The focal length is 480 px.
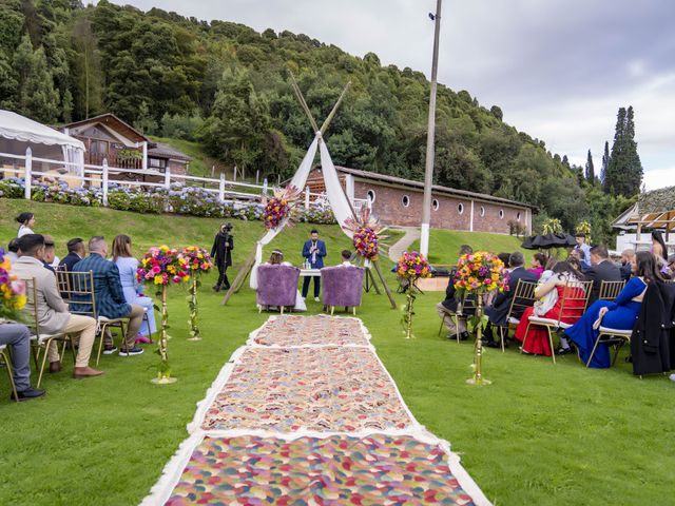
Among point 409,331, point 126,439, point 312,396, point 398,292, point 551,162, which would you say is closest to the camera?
point 126,439

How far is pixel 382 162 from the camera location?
45531 millimetres

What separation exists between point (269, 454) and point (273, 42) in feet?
231

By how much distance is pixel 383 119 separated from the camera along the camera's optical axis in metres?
45.3

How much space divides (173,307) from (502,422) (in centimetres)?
825

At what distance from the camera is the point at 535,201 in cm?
4962

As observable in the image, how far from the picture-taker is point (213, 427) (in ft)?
13.2

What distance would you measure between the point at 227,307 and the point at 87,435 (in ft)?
23.8

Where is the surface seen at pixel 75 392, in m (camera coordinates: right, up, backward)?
(-2.66, -1.42, -4.88)

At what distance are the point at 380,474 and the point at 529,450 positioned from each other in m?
1.29

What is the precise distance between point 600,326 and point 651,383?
2.84 ft

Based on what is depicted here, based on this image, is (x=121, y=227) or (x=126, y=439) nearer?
(x=126, y=439)

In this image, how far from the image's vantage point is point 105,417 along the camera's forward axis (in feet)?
13.7

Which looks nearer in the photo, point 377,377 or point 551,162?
point 377,377

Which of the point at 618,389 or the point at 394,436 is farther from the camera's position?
the point at 618,389

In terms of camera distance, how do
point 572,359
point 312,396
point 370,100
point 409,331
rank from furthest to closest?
1. point 370,100
2. point 409,331
3. point 572,359
4. point 312,396

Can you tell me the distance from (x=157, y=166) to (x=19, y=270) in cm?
3005

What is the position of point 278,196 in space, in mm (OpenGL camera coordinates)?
(-1413, 1362, -11578)

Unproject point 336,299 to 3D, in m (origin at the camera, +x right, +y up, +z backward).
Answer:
(-0.01, -1.03, -10.57)

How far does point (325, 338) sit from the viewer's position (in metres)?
7.76

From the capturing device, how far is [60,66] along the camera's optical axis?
40.2m

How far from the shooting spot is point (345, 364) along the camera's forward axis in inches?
244

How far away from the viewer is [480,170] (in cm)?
4688
